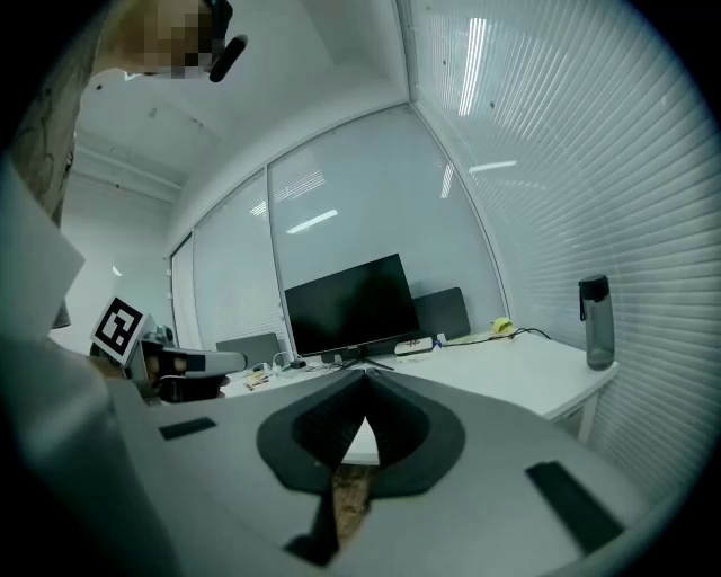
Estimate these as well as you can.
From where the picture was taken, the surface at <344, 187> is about 98.6 centimeters away.
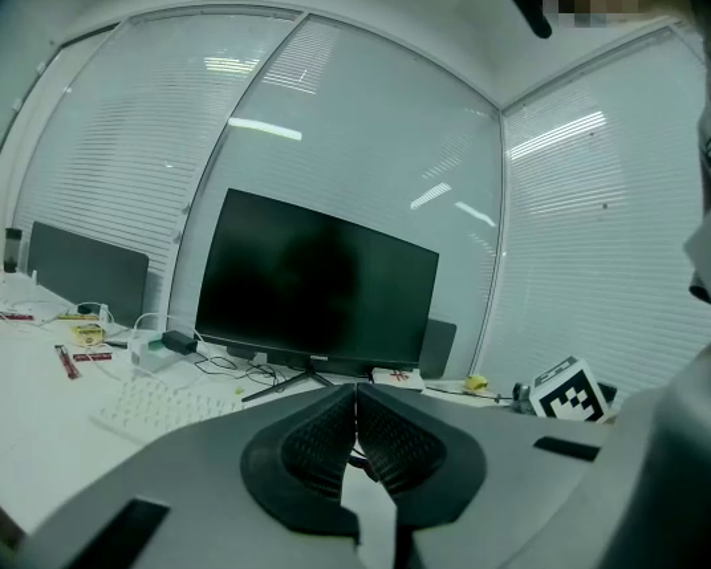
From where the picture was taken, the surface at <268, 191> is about 58.0 centimeters away.
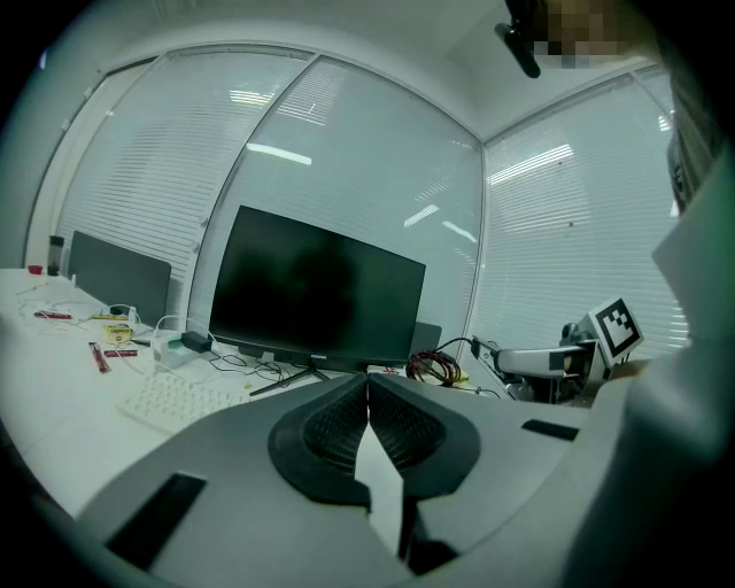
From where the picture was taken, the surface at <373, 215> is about 68.0 centimeters away.
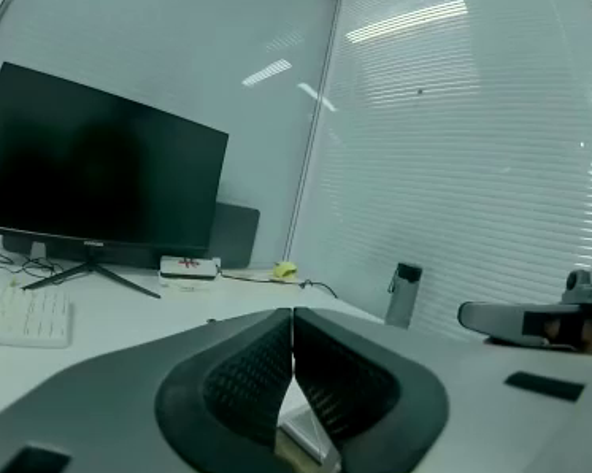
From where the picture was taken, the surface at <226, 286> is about 76.1 centimeters away.
